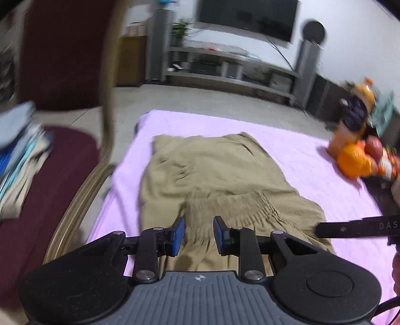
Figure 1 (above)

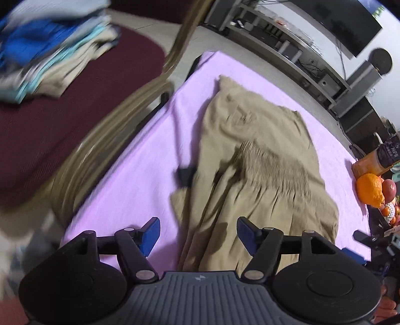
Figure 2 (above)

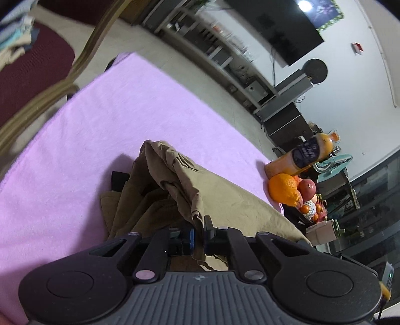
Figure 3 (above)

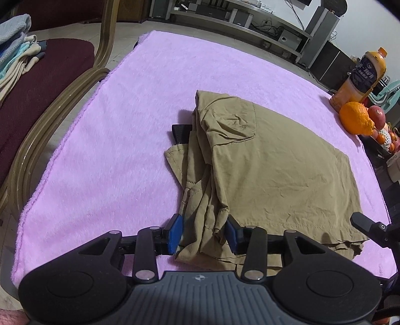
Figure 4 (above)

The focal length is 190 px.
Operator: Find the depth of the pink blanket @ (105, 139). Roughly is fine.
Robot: 18 cm
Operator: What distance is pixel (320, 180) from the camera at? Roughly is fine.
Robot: 19 cm
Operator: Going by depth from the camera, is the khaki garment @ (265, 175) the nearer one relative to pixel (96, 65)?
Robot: Yes
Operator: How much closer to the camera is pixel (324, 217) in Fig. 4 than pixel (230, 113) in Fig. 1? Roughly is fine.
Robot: 140 cm
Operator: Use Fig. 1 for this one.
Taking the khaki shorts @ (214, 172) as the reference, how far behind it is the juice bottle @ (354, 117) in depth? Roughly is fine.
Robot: 6 cm
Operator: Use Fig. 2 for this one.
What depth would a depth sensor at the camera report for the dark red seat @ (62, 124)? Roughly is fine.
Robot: 14 cm
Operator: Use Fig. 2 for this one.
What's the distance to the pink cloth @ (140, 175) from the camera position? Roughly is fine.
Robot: 20 cm
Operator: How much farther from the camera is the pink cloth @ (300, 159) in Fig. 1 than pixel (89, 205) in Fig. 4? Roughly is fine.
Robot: 28 cm
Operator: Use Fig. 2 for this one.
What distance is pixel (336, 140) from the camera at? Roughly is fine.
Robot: 51 cm
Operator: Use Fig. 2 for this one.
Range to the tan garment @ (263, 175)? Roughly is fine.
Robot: 24 cm
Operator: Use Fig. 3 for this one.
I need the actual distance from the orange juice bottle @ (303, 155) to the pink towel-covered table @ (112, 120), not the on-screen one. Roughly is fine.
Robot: 55 cm
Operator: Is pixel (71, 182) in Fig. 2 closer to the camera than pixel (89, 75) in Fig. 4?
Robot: Yes
